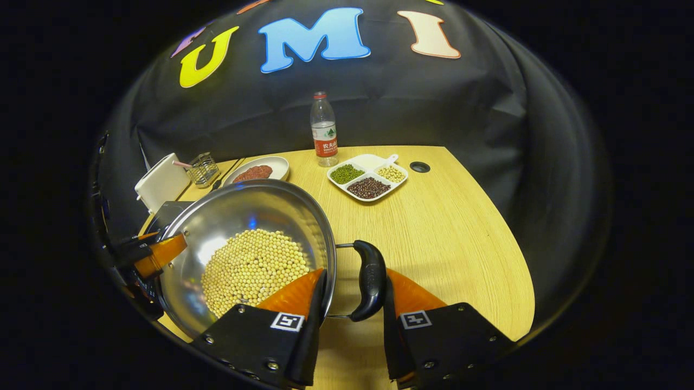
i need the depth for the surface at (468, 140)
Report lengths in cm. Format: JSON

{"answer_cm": 47.3}

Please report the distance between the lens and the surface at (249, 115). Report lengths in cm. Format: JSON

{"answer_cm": 46.9}

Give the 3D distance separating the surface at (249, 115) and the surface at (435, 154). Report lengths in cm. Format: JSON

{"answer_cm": 64.3}

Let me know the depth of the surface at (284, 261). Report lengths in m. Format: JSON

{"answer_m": 0.181}

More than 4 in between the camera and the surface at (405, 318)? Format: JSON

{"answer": false}

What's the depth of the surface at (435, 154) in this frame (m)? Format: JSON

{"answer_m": 0.483}

